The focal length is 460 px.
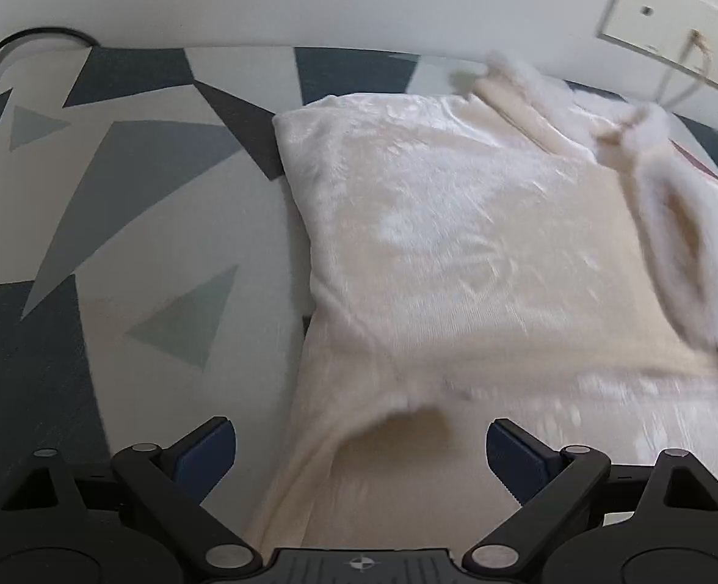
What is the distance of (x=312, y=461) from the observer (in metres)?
0.15

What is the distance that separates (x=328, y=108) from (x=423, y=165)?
2.77 inches

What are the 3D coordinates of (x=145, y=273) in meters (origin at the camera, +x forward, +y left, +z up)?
(0.208, 0.105, 0.010)

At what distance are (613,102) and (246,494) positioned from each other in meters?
0.40

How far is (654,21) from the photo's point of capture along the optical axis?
33.7 centimetres

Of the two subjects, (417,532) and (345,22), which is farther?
(345,22)

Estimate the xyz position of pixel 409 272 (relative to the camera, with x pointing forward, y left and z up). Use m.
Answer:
(0.187, -0.021, 0.008)

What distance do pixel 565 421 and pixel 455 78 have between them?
29.5 cm

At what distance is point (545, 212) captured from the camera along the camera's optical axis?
0.718ft

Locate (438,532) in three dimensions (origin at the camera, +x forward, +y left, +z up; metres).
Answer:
(0.141, -0.028, -0.083)

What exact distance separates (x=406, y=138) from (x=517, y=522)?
218 millimetres

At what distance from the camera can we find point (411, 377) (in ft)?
0.53

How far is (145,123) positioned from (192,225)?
11.0 centimetres

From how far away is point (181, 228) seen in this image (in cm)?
22.5

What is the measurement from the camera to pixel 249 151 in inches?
10.37

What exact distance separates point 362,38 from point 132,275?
0.29 metres

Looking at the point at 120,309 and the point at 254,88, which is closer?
the point at 120,309

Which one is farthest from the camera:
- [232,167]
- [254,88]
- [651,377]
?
[254,88]

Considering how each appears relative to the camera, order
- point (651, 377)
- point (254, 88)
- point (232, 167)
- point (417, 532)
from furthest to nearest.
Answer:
point (254, 88) → point (232, 167) → point (651, 377) → point (417, 532)

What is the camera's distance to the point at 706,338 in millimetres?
190

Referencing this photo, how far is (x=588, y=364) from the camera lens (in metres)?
0.18

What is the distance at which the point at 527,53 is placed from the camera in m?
0.38

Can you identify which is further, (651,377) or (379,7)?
(379,7)
